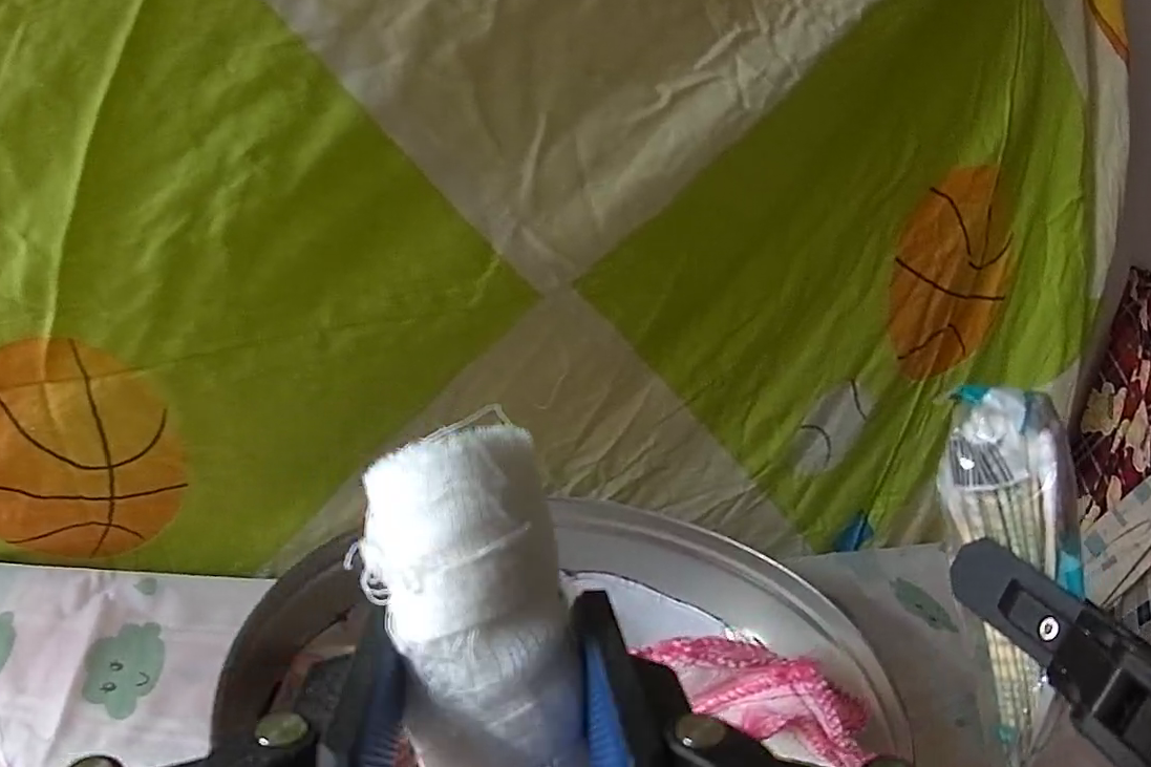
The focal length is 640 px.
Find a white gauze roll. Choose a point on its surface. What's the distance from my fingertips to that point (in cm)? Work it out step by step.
Where the fingertips would meet: at (488, 614), depth ≈ 13.1 cm
White gauze roll: at (459, 537), depth ≈ 9.7 cm
Forward = object depth - fingertip depth = 9.7 - 13.1 = -3.4 cm
Right of the fingertips ≈ -0.4 cm
Down from the fingertips ≈ -2.1 cm
Distance = √(forward² + right² + down²) = √((-3.4)² + (-0.4)² + (-2.1)²) = 4.0 cm
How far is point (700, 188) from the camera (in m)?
0.284
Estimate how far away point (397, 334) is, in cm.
28.7
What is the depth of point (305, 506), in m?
0.339
